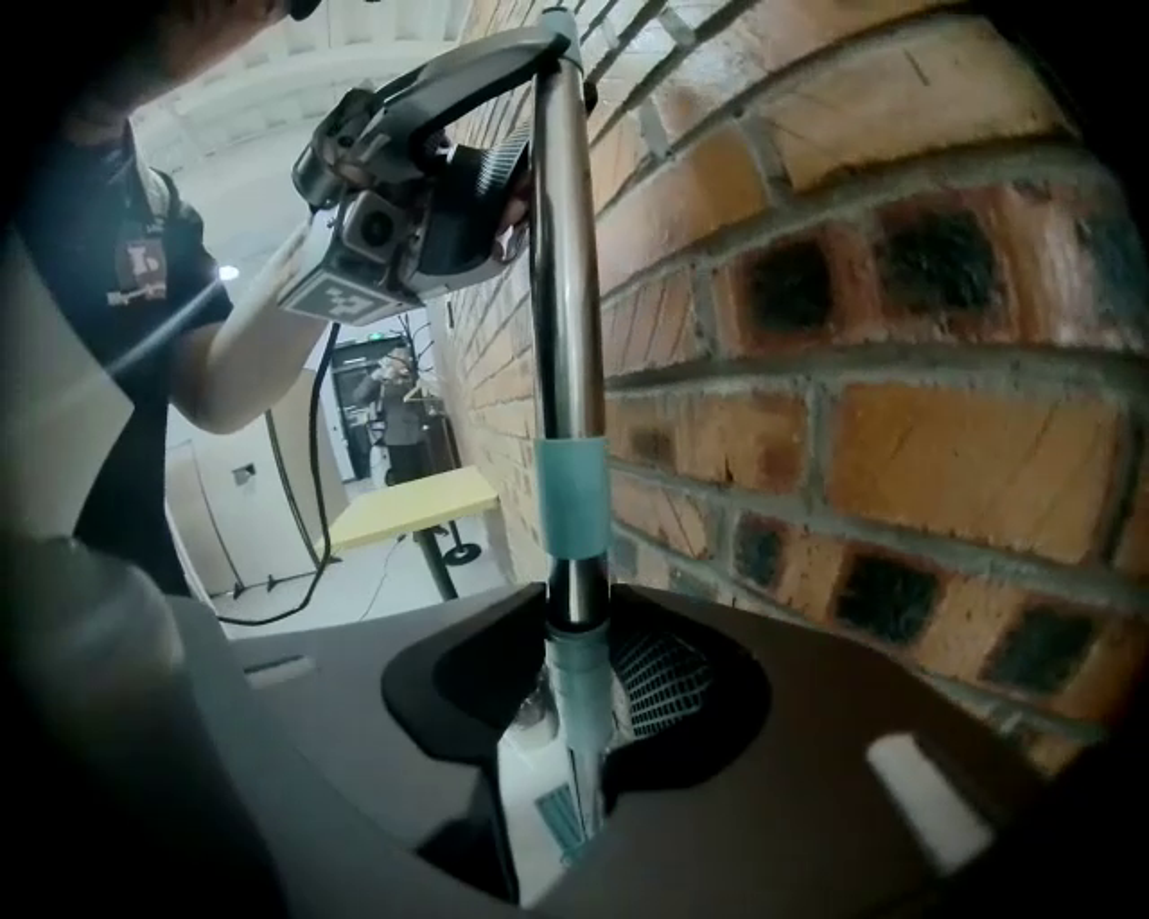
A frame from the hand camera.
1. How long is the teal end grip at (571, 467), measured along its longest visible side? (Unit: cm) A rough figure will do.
4
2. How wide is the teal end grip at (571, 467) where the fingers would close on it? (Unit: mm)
25
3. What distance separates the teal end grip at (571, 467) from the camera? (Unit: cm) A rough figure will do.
9
